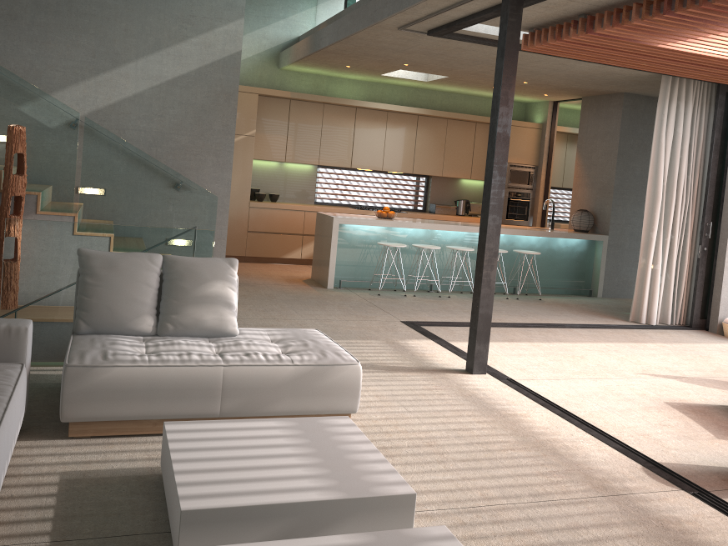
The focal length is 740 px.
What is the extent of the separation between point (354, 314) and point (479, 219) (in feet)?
16.1

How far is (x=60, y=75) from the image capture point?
788cm

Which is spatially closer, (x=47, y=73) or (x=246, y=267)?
(x=47, y=73)

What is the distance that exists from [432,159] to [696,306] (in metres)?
4.81

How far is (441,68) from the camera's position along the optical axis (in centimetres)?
961

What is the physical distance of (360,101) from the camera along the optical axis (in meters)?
11.1

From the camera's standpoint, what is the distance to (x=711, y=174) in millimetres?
8469

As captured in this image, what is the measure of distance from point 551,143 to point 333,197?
375 centimetres

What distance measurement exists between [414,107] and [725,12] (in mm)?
7570

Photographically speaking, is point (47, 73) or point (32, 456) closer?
point (32, 456)

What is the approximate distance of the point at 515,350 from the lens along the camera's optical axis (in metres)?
6.82

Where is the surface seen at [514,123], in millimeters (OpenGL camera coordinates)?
(2484, 2467, -11983)

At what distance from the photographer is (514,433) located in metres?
4.50

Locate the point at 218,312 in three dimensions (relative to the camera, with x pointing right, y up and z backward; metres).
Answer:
(-0.89, -0.24, -4.58)

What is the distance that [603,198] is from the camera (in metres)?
10.6

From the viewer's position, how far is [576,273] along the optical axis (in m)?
10.6

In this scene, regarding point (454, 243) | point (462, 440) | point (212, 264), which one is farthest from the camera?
point (454, 243)

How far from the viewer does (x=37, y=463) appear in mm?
3551

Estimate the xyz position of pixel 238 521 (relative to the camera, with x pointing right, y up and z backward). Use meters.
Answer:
(-0.45, -0.89, -2.74)

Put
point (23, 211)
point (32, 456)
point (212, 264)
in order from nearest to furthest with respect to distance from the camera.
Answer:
point (32, 456)
point (212, 264)
point (23, 211)

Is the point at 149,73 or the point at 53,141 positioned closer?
the point at 53,141

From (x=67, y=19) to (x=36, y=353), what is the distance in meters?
4.41

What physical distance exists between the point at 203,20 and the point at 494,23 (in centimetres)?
350
